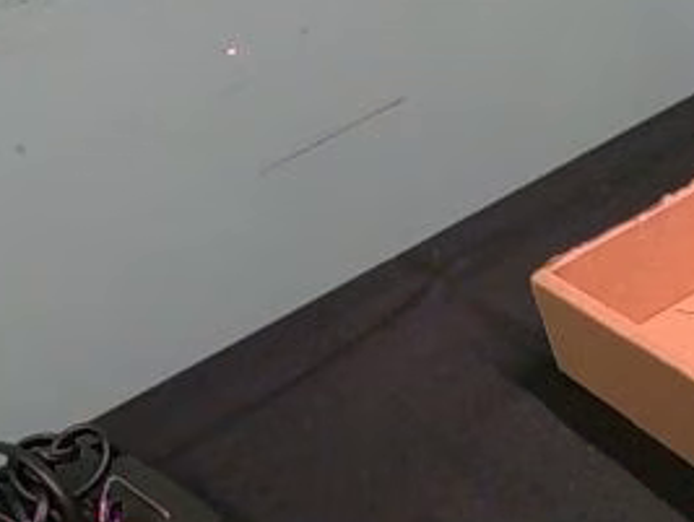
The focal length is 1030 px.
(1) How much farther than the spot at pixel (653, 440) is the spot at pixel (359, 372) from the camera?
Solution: 7.2 cm
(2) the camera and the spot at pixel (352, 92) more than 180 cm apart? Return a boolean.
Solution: false
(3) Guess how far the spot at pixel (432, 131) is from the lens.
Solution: 77.3 cm
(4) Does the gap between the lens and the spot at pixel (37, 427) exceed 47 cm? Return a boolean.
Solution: true
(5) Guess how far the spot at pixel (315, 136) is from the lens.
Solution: 73.5 cm
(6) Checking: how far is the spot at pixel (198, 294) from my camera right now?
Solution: 74.1 cm
